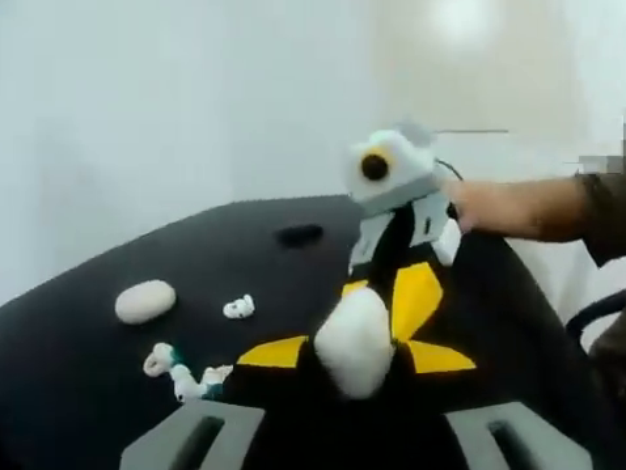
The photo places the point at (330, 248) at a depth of 0.349 m.
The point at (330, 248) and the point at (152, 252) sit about 0.321 m from each other.
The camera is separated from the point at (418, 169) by 0.205 m.
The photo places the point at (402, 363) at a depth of 0.090 m.
